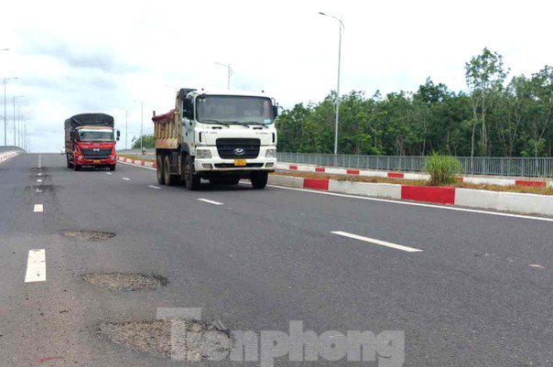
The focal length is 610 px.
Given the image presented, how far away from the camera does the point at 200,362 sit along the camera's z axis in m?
3.69

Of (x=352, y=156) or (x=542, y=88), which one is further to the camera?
(x=542, y=88)

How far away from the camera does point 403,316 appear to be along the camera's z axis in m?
4.46

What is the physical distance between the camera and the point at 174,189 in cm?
1923

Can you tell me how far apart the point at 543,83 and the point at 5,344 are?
80702mm

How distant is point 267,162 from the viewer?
18.4 m

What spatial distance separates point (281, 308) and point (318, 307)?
285 mm

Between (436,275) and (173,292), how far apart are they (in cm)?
245

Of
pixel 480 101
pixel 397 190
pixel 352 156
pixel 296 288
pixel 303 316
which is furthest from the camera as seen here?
pixel 480 101

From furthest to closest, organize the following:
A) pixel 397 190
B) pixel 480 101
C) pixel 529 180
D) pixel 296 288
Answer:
pixel 480 101 > pixel 529 180 > pixel 397 190 > pixel 296 288

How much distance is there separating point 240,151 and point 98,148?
21347 millimetres

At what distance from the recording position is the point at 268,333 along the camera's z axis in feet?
13.7

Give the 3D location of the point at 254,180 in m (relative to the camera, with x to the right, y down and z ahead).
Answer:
(-0.72, -0.09, 19.60)

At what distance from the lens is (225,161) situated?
17717 mm

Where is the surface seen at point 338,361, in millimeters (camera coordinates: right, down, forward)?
(371, 1067, 3670)

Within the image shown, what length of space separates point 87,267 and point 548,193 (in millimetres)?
9352

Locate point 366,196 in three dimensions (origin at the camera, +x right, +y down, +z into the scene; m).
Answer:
(2.43, 0.35, 16.48)

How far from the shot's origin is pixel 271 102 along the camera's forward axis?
1835cm

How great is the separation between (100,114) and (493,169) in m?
23.8

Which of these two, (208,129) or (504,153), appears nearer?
(208,129)

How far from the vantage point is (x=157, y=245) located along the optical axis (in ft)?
25.9

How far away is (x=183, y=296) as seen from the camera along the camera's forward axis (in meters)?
5.24

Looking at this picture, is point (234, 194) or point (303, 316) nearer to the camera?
point (303, 316)
